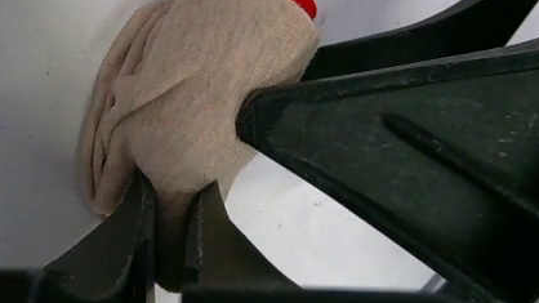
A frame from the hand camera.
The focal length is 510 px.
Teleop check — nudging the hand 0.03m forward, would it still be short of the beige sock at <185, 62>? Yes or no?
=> No.
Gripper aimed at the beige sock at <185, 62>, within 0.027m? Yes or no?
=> No.
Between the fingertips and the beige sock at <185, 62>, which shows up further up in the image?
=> The beige sock at <185, 62>.
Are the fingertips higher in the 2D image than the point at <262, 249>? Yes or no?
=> Yes.
